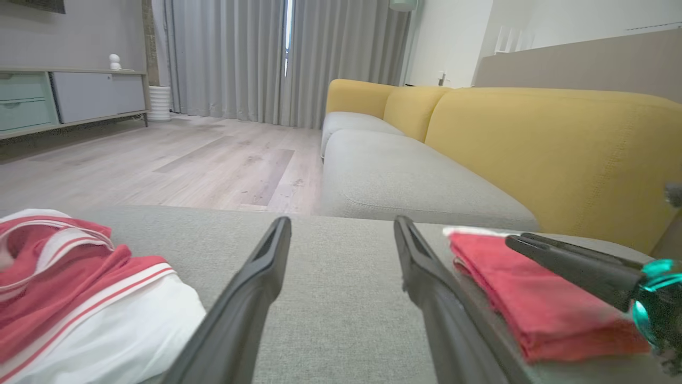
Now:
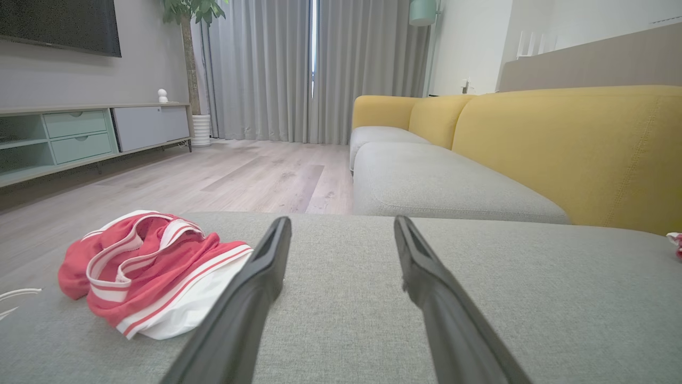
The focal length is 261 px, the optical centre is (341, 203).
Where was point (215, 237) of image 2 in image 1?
[124, 251]
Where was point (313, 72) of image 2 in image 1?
[287, 49]
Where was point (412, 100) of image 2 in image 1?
[388, 88]
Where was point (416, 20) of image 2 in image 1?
[397, 4]
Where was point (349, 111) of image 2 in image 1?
[324, 94]
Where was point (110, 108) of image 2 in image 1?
[48, 71]
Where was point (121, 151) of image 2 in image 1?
[62, 123]
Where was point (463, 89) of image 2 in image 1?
[440, 81]
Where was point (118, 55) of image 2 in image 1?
[61, 11]
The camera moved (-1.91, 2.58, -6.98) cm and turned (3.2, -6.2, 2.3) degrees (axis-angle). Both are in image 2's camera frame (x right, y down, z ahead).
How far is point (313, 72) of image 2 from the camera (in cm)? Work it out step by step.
Same point in image 1: (287, 49)
Lens distortion: small
With the camera's turn undone = (287, 49) rotated by (-3.2, 6.2, -2.3) degrees = (312, 72)
Shift in x = 312 - 313 = -1 px, too small to triangulate
Estimated depth ≈ 346.9 cm
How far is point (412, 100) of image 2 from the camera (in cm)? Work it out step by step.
Same point in image 1: (388, 88)
Lens distortion: small
With the camera's turn undone = (388, 88) rotated by (-3.2, 6.2, -2.3) degrees = (412, 100)
Shift in x = 412 - 412 = 0 px, too small to triangulate
Estimated depth ≈ 273.0 cm
